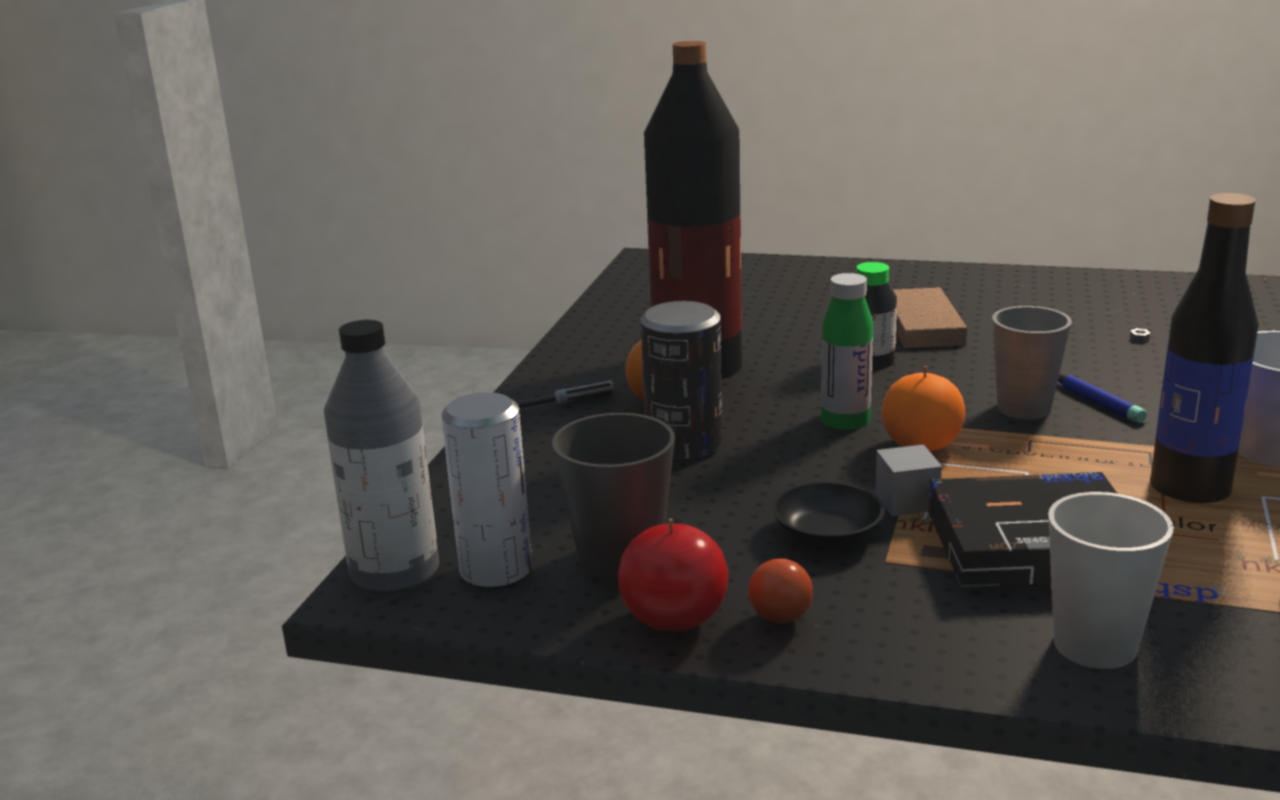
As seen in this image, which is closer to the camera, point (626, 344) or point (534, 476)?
point (534, 476)

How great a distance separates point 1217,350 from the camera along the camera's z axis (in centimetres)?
94.9

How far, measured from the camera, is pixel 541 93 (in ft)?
11.161

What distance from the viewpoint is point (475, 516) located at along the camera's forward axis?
0.904 meters

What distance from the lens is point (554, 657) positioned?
2.802 ft

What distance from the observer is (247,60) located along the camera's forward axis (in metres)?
3.525

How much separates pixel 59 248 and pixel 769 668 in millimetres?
3605

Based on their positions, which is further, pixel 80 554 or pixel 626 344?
pixel 80 554

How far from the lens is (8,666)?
2.398 metres

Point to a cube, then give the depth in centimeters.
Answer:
[905,478], 99.0 centimeters

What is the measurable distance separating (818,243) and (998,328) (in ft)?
7.631

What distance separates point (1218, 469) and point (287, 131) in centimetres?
305.9

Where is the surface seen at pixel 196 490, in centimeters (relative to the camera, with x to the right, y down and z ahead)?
(-102.1, 20.8, 300.8)

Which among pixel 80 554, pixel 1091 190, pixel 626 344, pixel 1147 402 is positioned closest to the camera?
pixel 1147 402

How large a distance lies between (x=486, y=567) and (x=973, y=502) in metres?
0.357

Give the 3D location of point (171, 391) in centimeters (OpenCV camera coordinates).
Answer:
(-127.3, -2.3, 354.7)

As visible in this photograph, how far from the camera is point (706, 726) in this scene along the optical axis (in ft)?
7.076

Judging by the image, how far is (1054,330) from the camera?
1107 mm
